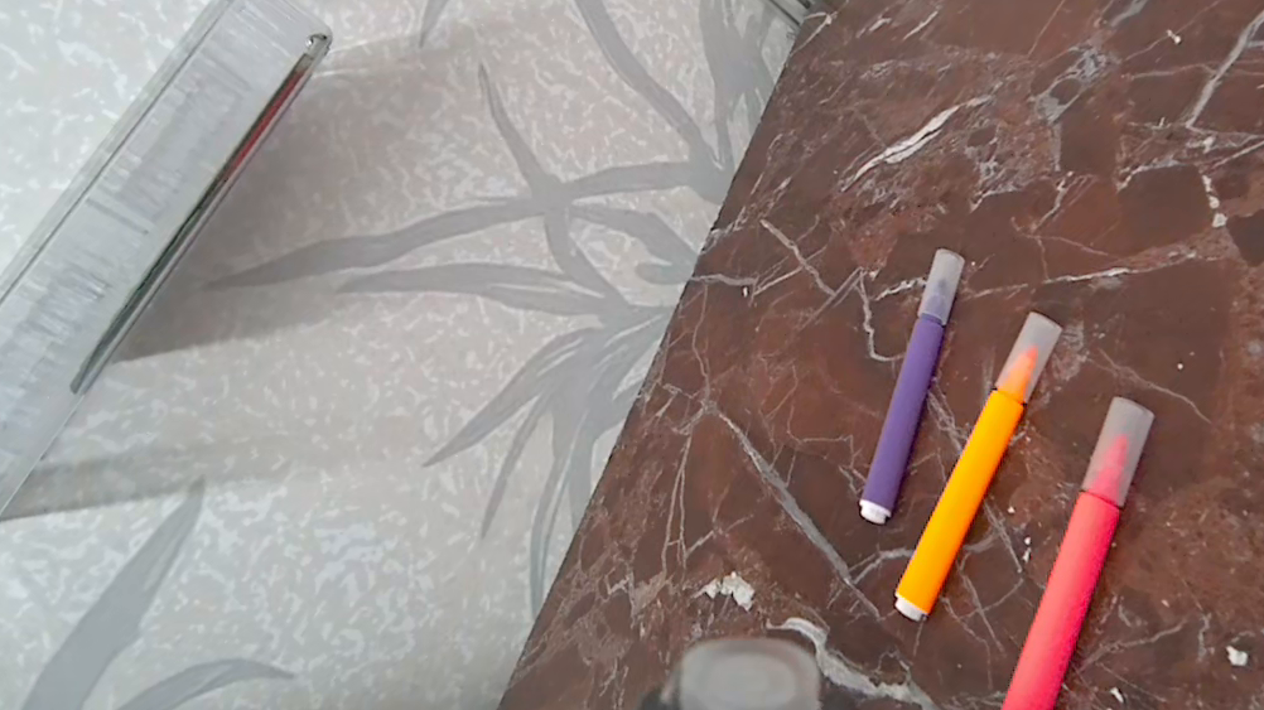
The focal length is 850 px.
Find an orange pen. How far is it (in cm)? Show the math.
Position in the image: (955, 512)
Endpoints: (906, 616), (1046, 318)
Apparent size = √((1046 − 906)² + (616 − 318)²) = 329 px
Physical size ≈ 13.6 cm
Depth = focal length × physical size ÷ apparent size = 850 × 13.6 ÷ 329 = 35.1 cm
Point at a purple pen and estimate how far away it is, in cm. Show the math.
Position in the image: (905, 413)
Endpoints: (872, 521), (953, 253)
Apparent size = √((953 − 872)² + (521 − 253)²) = 280 px
Physical size ≈ 13.6 cm
Depth = focal length × physical size ÷ apparent size = 850 × 13.6 ÷ 280 = 41.3 cm
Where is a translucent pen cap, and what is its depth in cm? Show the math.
Position in the image: (1132, 423)
Endpoints: (1102, 495), (1135, 403)
Apparent size = √((1135 − 1102)² + (495 − 403)²) = 98 px
Physical size ≈ 3.6 cm
Depth = focal length × physical size ÷ apparent size = 850 × 3.6 ÷ 98 = 31.2 cm
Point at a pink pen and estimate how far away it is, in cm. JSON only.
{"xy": [1038, 675], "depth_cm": 30.4}
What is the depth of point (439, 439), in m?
0.672
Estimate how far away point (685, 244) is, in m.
0.788
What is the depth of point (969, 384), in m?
0.414
